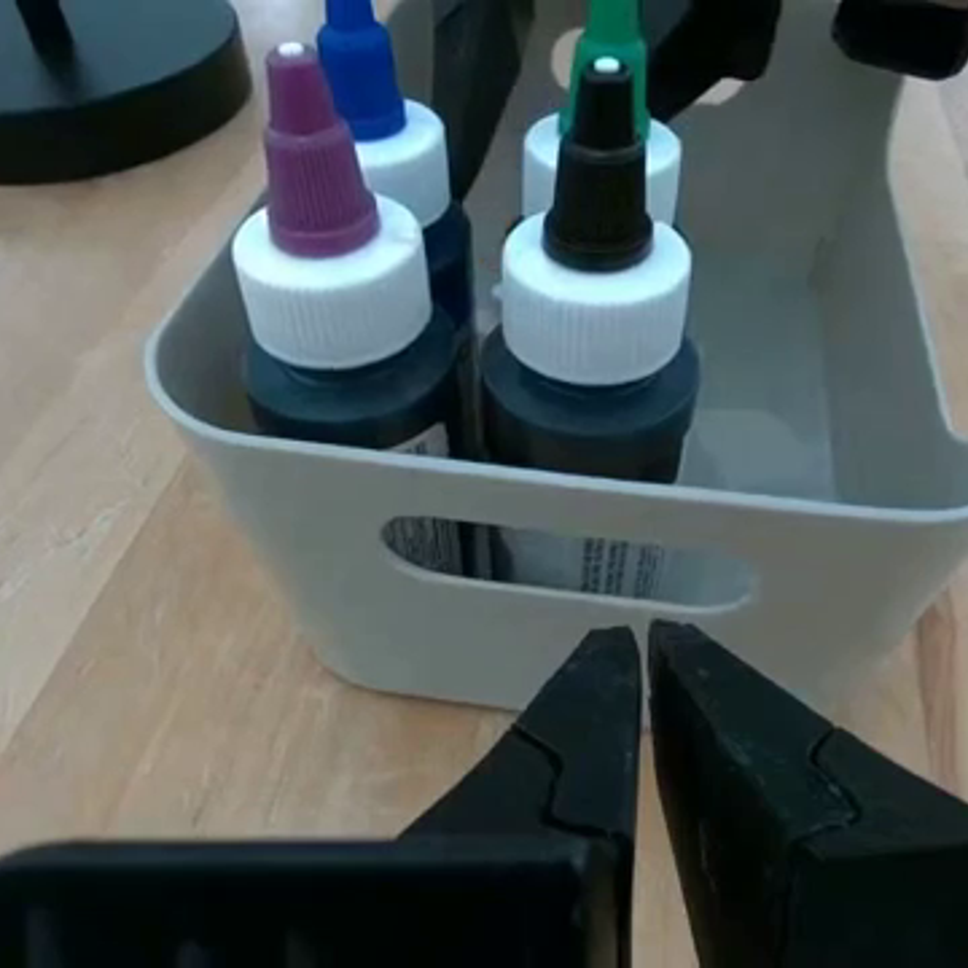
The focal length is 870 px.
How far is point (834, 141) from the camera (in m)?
0.252
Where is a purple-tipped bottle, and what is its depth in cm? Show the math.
Location: (353, 348)
Edges: (236, 264), (420, 245)
Apparent size = sqrt((420 - 236)^2 + (264 - 245)^2) = 185 px
Real size: about 2.7 cm
Depth = focal length * real size / apparent size = 870 * 2.7 / 185 = 12.7 cm
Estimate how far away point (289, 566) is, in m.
0.153
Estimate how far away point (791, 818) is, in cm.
6.1
